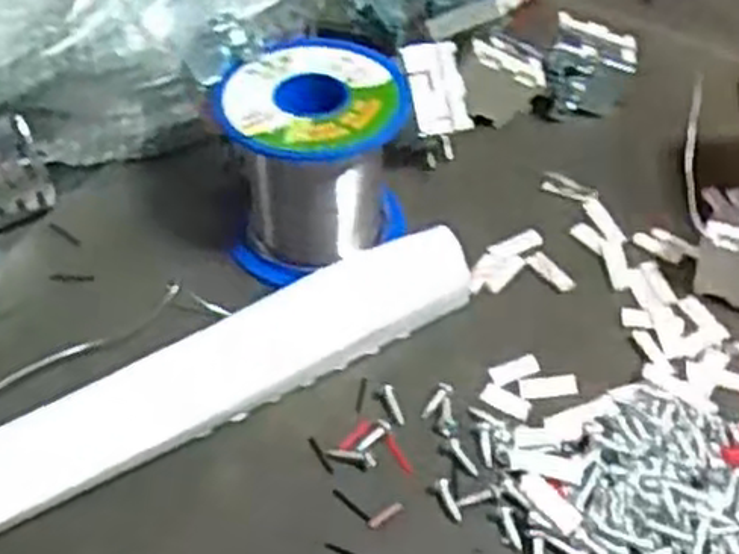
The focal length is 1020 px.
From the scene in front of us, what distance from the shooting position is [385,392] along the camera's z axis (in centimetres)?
33.4

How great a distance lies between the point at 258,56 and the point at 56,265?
105 millimetres

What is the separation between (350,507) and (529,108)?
8.27 inches

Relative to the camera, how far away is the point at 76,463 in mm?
296

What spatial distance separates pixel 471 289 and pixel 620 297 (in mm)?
54

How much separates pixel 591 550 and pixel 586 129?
0.200 metres

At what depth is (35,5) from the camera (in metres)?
0.338

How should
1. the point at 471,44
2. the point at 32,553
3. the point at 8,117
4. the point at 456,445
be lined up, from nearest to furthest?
the point at 32,553 < the point at 456,445 < the point at 8,117 < the point at 471,44

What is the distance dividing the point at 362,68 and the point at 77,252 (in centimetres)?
12.4

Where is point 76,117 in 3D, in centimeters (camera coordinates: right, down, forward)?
(-11.6, -6.3, 40.0)

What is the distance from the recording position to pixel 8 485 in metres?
0.290

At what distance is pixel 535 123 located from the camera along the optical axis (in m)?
0.435

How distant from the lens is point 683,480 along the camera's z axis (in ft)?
1.010

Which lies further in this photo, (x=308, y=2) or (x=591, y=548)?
(x=308, y=2)

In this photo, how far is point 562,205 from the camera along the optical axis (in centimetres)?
40.1

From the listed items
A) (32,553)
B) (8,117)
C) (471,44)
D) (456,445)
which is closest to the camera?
(32,553)

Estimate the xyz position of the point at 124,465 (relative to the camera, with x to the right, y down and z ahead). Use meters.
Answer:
(-0.073, 0.056, 0.304)

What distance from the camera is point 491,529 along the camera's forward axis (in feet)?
0.989

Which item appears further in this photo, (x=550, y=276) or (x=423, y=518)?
(x=550, y=276)

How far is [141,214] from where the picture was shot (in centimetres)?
38.6

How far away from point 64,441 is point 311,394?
80mm

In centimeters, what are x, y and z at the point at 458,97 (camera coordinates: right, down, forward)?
(3.4, -7.0, 39.5)

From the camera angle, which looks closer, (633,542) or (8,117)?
(633,542)
